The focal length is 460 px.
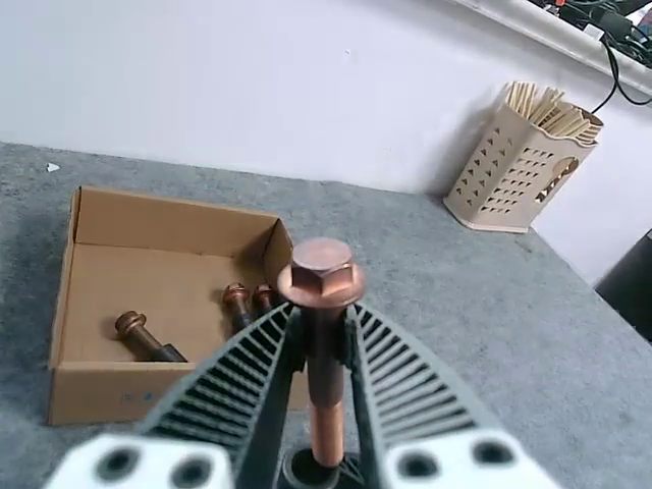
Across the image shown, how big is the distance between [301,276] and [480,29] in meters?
0.51

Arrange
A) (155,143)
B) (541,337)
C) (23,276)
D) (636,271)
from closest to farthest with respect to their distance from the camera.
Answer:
(23,276), (155,143), (541,337), (636,271)

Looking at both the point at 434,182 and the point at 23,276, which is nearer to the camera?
the point at 23,276

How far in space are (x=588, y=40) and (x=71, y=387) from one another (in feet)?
2.03

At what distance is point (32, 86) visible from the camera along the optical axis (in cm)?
38.0

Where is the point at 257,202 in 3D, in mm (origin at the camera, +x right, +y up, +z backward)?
(-74, 45, -495)

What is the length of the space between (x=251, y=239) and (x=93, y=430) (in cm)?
18.6

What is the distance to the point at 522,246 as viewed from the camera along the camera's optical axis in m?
0.71

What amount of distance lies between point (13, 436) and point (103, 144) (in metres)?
0.29

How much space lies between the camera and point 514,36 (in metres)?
0.55

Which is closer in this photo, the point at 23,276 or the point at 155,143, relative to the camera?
the point at 23,276

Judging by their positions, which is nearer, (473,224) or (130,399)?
(130,399)

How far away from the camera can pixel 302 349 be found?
0.13 m

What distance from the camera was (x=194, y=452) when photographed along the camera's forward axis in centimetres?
7.7

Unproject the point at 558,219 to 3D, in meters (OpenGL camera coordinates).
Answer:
(0.396, 0.042, -0.786)

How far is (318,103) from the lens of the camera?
1.643 ft

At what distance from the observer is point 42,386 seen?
255mm

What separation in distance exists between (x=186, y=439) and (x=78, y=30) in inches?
15.36

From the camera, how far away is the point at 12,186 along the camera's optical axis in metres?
0.36

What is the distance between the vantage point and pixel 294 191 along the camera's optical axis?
548mm

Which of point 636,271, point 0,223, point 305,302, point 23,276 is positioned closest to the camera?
point 305,302

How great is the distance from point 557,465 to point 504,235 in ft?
1.31

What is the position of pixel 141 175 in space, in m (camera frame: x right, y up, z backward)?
(-0.179, 0.066, -0.447)
